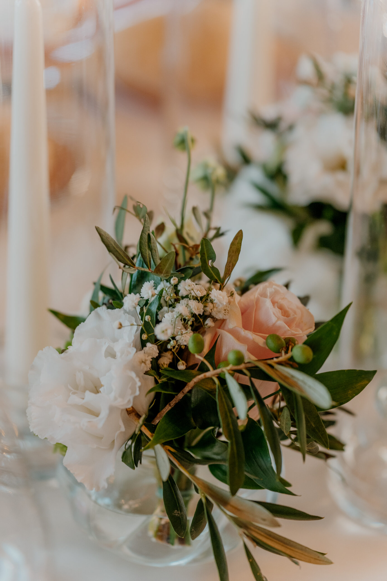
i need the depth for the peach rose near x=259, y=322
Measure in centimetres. 29.0
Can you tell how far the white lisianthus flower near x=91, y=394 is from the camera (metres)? 0.263
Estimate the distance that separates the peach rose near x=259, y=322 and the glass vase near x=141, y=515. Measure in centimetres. 11.8
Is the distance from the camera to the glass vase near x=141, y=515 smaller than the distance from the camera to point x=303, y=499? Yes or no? yes
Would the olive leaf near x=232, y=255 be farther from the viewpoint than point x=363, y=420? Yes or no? no
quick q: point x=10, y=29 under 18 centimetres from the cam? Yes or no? no
